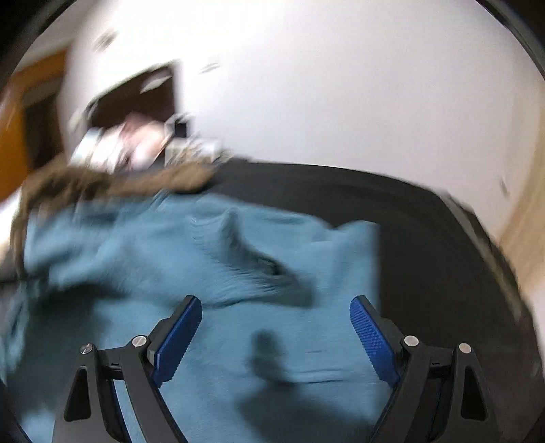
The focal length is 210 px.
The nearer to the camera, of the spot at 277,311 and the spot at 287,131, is the spot at 277,311.
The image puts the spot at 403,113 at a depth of 64.8 cm.
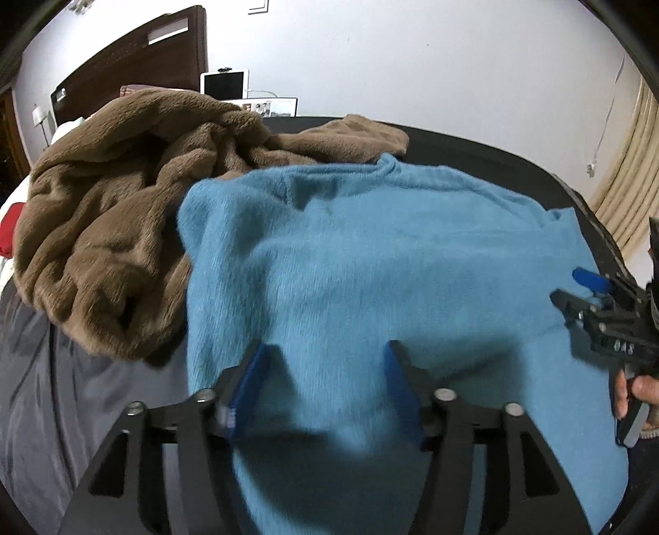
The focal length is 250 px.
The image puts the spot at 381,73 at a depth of 69.5 cm.
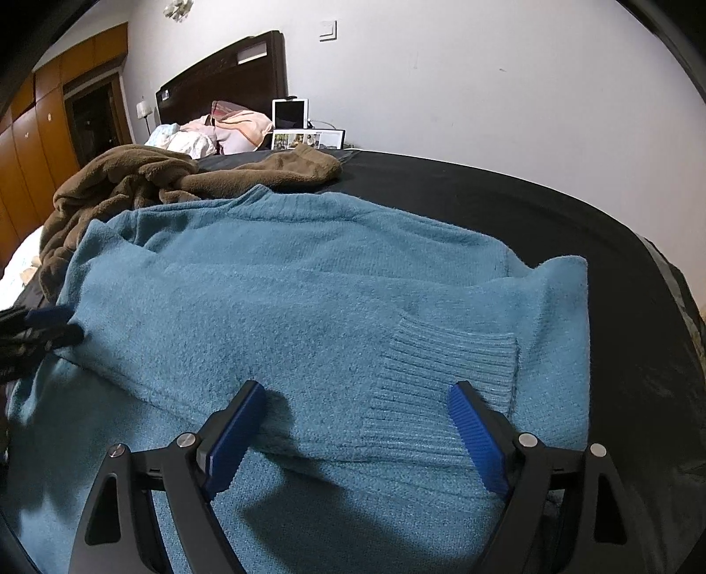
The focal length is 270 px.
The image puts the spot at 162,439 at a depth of 10.9 cm.
